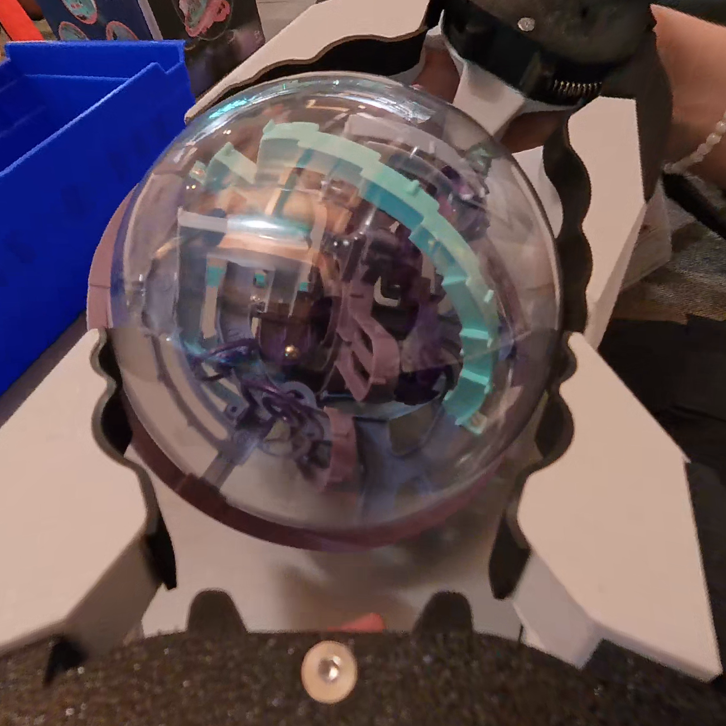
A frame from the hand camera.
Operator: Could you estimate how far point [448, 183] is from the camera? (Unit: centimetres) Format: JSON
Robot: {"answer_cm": 11.5}
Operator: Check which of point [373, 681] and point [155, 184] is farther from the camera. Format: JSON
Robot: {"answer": "point [155, 184]"}
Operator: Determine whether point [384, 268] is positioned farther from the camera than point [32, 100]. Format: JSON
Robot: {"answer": false}
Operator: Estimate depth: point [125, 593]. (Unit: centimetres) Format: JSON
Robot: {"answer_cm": 6.3}
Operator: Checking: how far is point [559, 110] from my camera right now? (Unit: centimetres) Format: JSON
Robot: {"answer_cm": 18.6}
